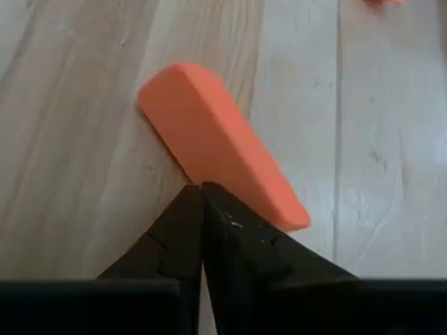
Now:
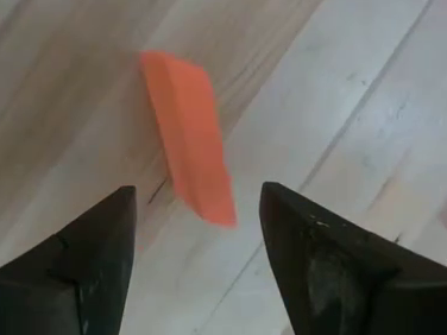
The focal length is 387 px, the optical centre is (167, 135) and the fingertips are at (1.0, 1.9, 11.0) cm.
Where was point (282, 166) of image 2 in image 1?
[315, 163]
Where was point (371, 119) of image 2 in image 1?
[354, 115]
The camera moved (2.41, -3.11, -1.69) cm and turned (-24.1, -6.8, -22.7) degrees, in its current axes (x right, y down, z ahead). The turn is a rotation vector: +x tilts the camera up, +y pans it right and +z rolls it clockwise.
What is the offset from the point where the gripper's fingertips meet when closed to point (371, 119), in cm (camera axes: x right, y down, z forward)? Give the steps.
In image 1: (354, 115)
Lens distortion: small
Without the rotation = (354, 115) rotated by (24.1, 6.8, 22.7) degrees = (458, 35)
Disparity in x = 458 - 371 = 87 px
Pixels from centre = 458 - 167 = 291 px
Depth = (focal length · move right - pixels from centre · move ahead) / disparity = (387 · 2.41 - 291 · (-1.69)) / 87 = (932.67 - (-491.79)) / 87 = 1424.46 / 87 = 16.4 cm
Right of the camera = (x - centre x) · depth / focal length = (371 - 167) · 16.4 / 387 = 8.6 cm
Down from the camera = (y - centre y) · depth / focal length = (119 - 135) · 16.4 / 387 = -0.7 cm
Offset = (right, down, depth) - fingertips = (8.6, -0.7, 16.4) - (1.0, 1.9, 11.0) = (7.6, -2.6, 5.4) cm
Between the fingers? no
